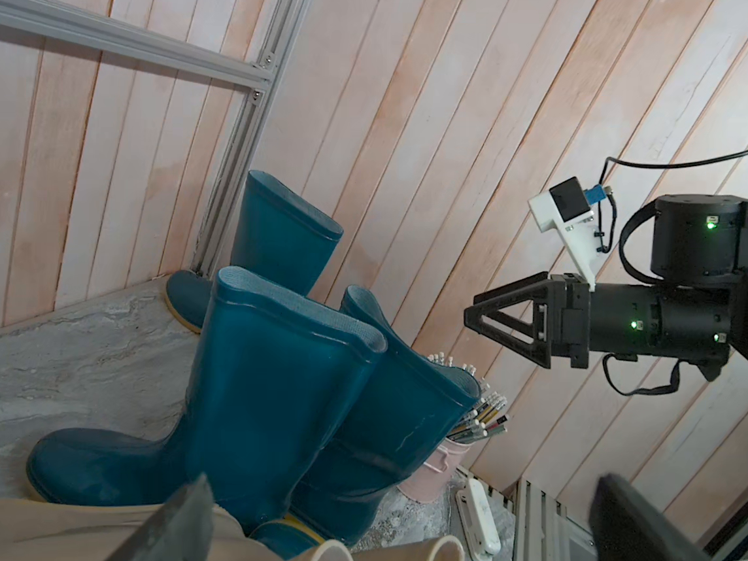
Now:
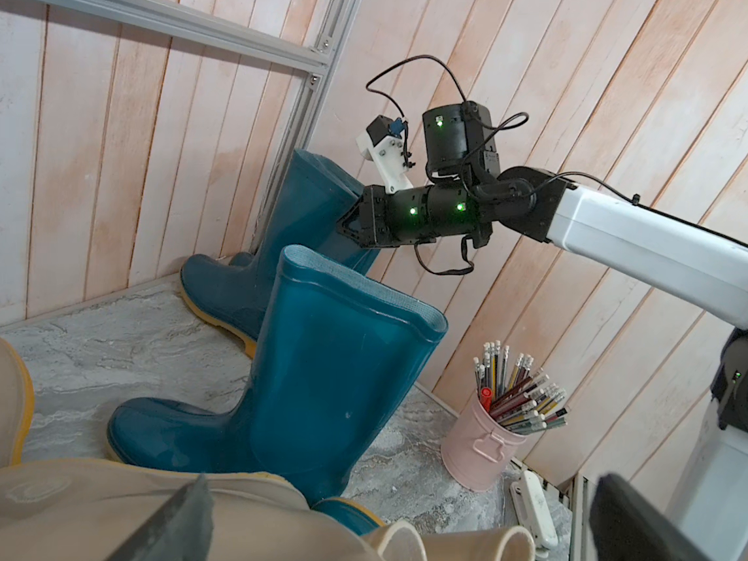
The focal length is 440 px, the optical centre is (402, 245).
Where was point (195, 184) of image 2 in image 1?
[129, 200]
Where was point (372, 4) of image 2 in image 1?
[315, 22]
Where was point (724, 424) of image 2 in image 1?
moved
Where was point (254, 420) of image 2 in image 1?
[190, 446]
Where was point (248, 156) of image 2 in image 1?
[188, 171]
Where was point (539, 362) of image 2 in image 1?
[482, 372]
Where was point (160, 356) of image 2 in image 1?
[89, 383]
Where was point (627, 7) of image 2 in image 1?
[555, 36]
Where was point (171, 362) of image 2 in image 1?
[101, 389]
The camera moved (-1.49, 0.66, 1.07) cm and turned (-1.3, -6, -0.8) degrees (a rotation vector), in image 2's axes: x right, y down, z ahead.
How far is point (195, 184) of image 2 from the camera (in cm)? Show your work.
Same point in image 1: (129, 200)
Lens distortion: small
Without the rotation = (129, 200) rotated by (1.3, 6, 0.8) degrees = (189, 189)
Shift in x = 189 - 195 = -6 px, too small to triangulate
Depth by eye: about 68.6 cm
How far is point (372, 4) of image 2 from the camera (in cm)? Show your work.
Same point in image 1: (315, 22)
Lens distortion: small, but non-square pixels can throw off triangulation
Depth by eye: about 74.5 cm
